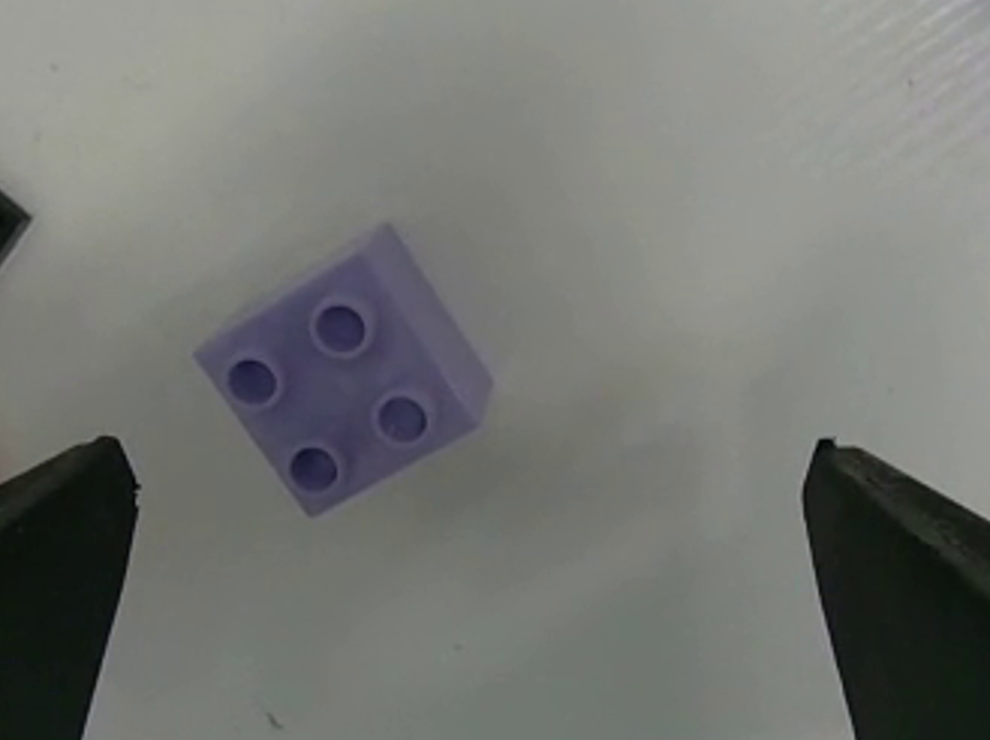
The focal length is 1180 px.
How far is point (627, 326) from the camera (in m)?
0.185
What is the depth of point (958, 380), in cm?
18.2
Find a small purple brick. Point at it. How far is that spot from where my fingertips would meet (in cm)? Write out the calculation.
Where the fingertips would meet: pixel (463, 476), depth: about 14.9 cm
Small purple brick: pixel (347, 374), depth: about 17.1 cm
Ahead = object depth - fingertip depth = 17.1 - 14.9 = 2.2 cm
Right of the fingertips: about -1.8 cm
Down from the fingertips: about -1.2 cm
Distance = sqrt(ahead^2 + right^2 + down^2) = sqrt(2.2^2 + (-1.8)^2 + (-1.2)^2) = 3.1 cm
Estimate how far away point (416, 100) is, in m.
0.178
